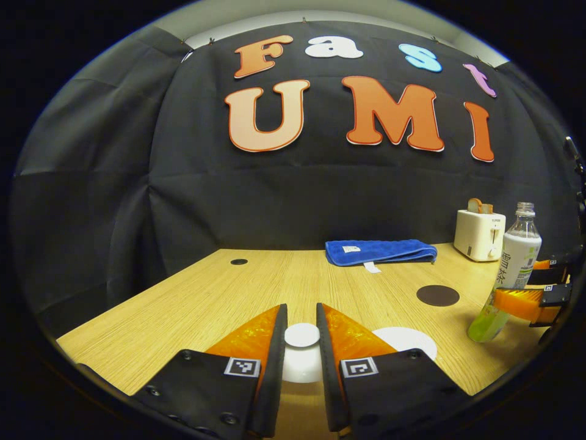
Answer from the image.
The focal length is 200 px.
Depth to the surface at 461,249, please. No need to be exact.

Approx. 483 millimeters.

How far does the surface at 343,272 lie from the point of view of this shot? No need to be exact.

Approx. 496 millimeters.

Which is closer to where the photo was taken from, the surface at 333,204 or the surface at 221,348?

The surface at 221,348.

Compute the depth of the surface at 361,288 in camera coordinates. No need to be exact.

Approx. 395 millimeters.

